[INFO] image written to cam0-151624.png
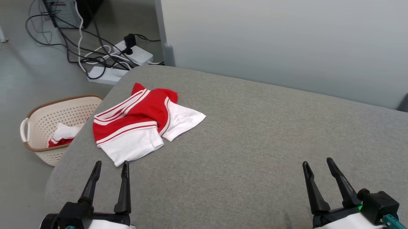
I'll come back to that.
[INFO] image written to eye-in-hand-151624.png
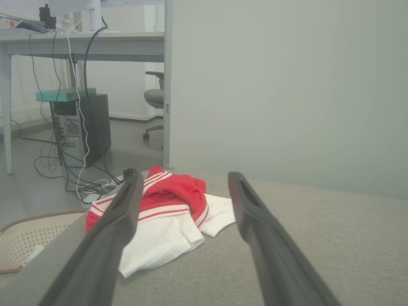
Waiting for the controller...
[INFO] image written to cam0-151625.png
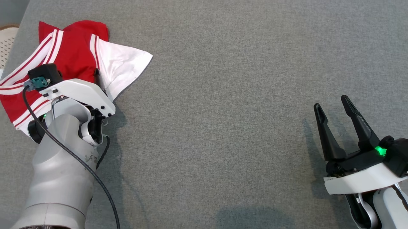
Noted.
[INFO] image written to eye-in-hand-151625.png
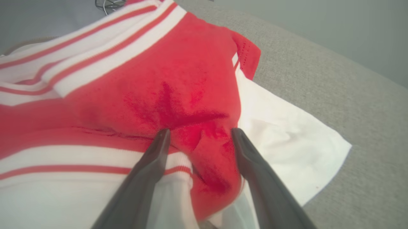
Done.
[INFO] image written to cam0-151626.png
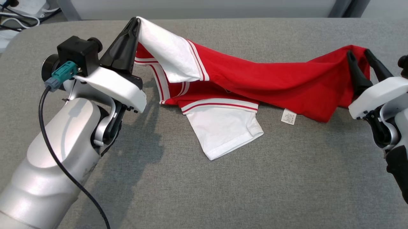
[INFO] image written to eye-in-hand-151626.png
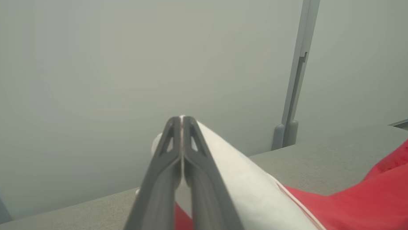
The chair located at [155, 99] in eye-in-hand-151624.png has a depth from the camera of 196.5 centimetres.
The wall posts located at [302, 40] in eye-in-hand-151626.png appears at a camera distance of 71.2 centimetres.
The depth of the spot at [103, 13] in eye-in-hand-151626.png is 45.7 centimetres.
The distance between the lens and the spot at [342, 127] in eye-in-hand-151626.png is 100.9 centimetres.
